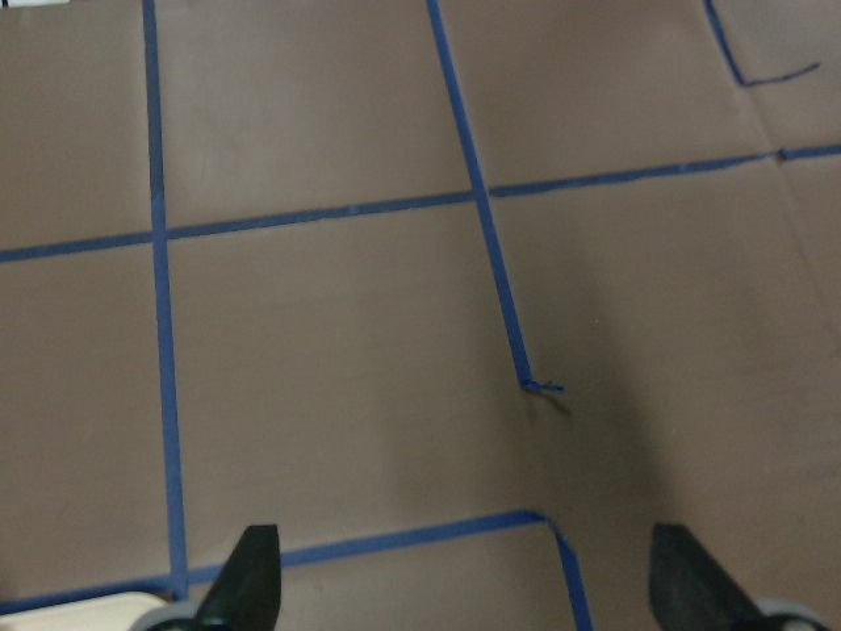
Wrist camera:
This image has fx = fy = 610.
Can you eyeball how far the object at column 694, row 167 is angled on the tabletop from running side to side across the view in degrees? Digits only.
10
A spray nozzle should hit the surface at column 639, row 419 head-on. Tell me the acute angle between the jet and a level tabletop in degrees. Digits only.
90
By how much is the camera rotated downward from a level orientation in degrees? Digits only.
71
